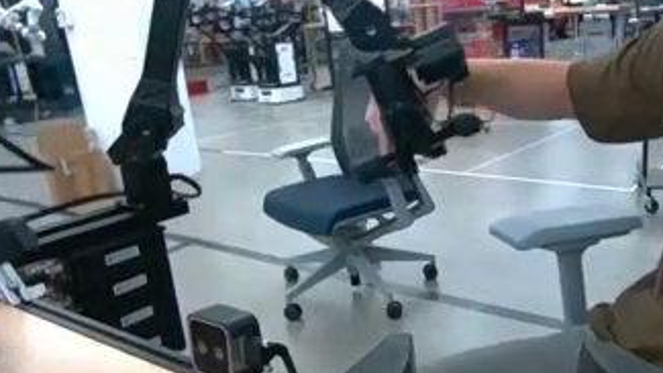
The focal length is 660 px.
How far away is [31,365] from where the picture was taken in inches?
21.56

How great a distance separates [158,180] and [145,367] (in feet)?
1.450

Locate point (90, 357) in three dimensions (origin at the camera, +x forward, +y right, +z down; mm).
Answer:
(545, -187, 136)

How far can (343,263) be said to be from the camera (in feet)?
8.861

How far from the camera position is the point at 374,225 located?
267.1 centimetres

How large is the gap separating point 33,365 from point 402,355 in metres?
0.527

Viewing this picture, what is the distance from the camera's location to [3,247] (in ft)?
1.565

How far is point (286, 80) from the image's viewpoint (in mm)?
5129

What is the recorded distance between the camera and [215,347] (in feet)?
1.489

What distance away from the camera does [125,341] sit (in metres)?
0.565

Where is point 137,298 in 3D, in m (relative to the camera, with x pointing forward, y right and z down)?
(0.884, -0.243, 0.146)

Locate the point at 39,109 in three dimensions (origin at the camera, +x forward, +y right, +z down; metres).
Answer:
(4.972, -1.972, -0.516)

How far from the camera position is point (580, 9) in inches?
169.18

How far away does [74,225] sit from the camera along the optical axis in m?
0.863
